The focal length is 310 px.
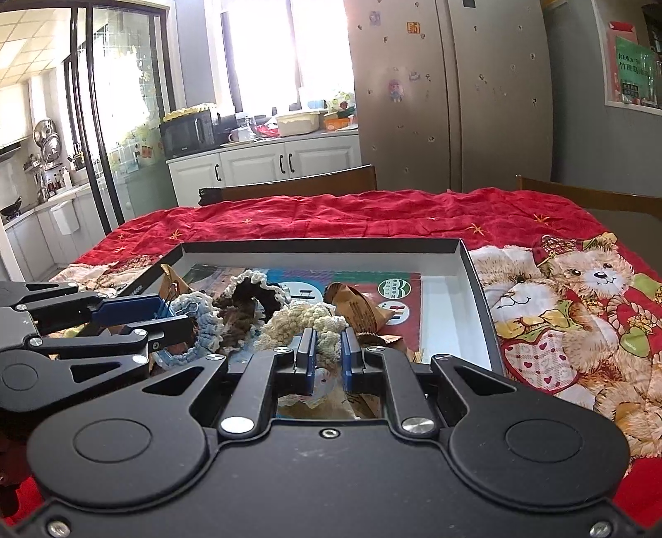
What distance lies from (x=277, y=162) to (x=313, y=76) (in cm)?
71.9

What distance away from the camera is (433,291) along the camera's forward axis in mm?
262

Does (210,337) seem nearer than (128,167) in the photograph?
Yes

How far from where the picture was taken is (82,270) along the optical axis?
0.411m

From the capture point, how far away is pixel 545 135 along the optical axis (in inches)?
40.69

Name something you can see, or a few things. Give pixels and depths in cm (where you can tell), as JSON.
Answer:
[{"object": "cream scrunchie", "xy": [301, 323]}, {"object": "shallow black tray", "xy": [452, 303], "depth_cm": 24.5}, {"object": "red teddy-bear cloth", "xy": [579, 298], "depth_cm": 22.0}]

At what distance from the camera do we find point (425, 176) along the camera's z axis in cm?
125.7

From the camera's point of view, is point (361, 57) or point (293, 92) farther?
point (293, 92)

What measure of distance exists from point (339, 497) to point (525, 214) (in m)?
0.477

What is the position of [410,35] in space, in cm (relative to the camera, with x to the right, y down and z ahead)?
(33.2, -91.8, 97.9)

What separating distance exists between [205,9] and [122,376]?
2581mm

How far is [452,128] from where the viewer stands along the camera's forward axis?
113.5cm

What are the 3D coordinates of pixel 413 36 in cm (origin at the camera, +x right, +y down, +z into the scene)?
(34.5, -91.3, 97.9)

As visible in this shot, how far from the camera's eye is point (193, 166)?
1829mm

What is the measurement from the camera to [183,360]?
196mm

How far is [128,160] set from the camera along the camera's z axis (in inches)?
65.32

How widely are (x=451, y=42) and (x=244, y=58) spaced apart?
61.72 inches

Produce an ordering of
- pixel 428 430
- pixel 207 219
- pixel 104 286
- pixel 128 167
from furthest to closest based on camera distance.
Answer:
1. pixel 128 167
2. pixel 207 219
3. pixel 104 286
4. pixel 428 430
